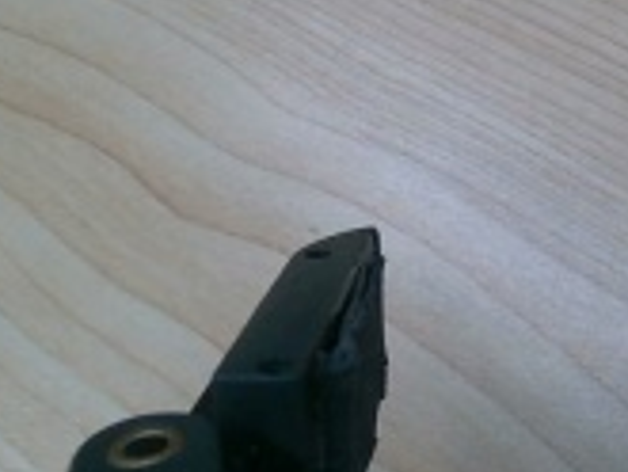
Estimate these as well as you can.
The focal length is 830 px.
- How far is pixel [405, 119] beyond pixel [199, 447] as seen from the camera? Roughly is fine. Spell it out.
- eighty-three millimetres
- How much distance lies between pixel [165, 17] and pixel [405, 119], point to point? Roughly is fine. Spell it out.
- fifty-seven millimetres
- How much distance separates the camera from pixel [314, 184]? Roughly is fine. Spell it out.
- one hundred fifty millimetres
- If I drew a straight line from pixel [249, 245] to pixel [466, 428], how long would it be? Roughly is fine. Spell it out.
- forty-nine millimetres
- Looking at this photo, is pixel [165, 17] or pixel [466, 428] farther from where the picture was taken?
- pixel [165, 17]
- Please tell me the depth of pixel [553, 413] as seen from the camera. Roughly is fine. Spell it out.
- one hundred twenty millimetres
